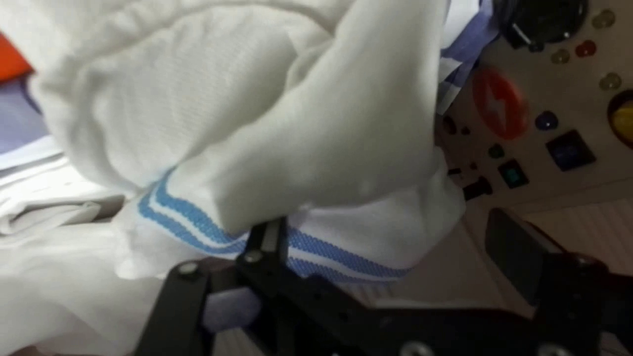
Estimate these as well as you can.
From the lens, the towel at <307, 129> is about 12.9 centimeters away.
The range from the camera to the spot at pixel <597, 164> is 14.5 centimeters.
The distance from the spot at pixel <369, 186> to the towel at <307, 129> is 3.4 centimeters.
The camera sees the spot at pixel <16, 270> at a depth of 22.0 centimeters.
